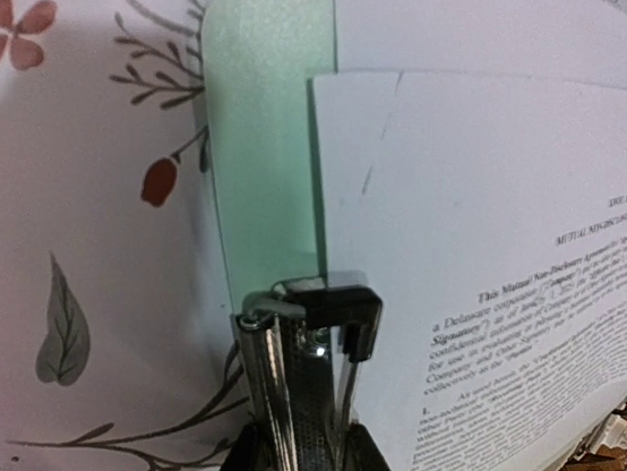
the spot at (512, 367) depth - 11.1 centimetres
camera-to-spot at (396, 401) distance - 9.8 centimetres
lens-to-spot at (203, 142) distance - 6.3 centimetres
